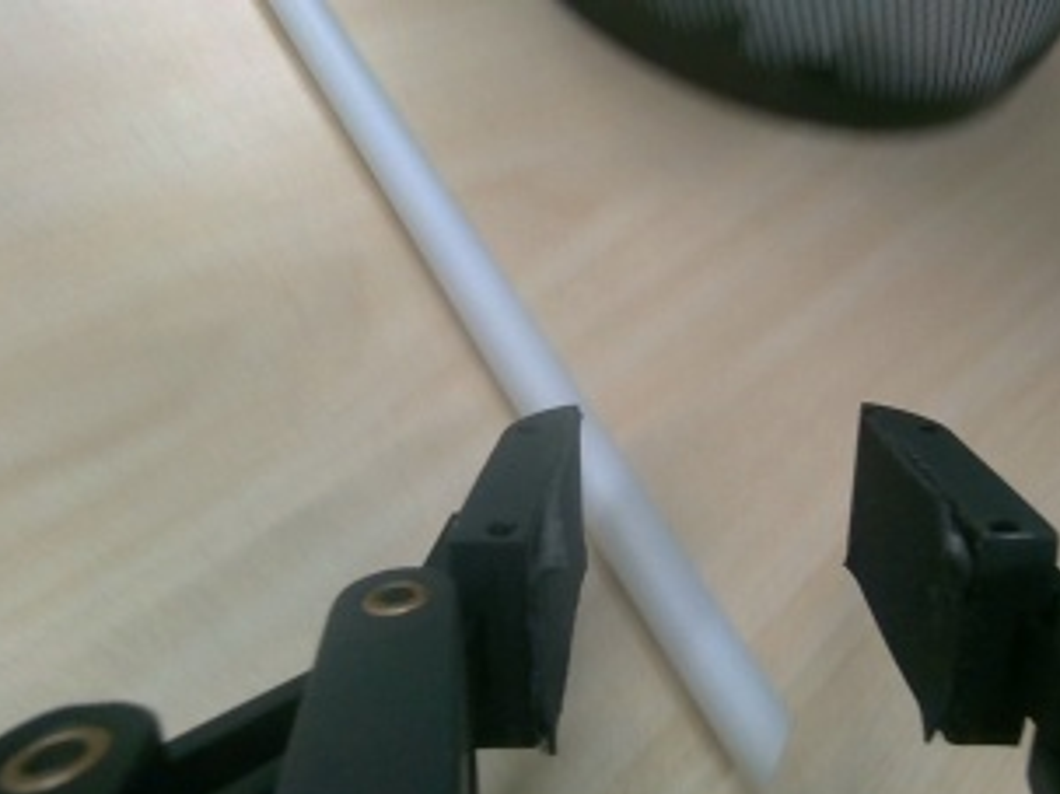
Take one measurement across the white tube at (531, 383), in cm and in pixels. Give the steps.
True span ~ 1.2 cm
Endpoints: (510, 397), (560, 365)
Apparent span = sqrt((560 - 510)**2 + (397 - 365)**2) = 59 px
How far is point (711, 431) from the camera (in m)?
0.16
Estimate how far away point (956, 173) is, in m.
0.23
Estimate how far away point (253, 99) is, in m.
0.17
